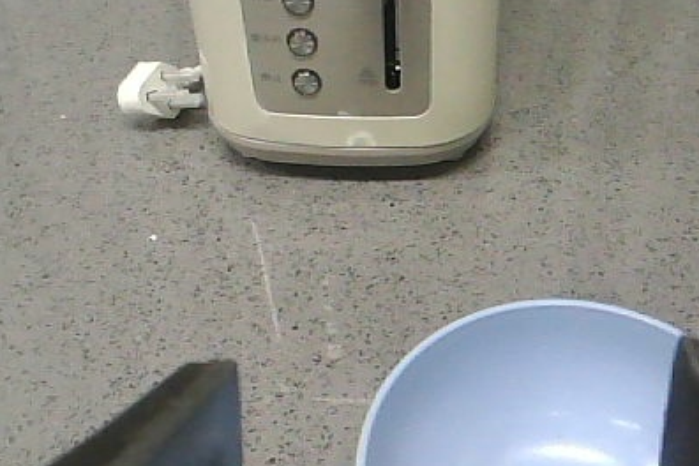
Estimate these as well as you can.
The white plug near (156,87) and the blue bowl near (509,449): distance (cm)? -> Around 28.6 cm.
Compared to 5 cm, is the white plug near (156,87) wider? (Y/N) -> N
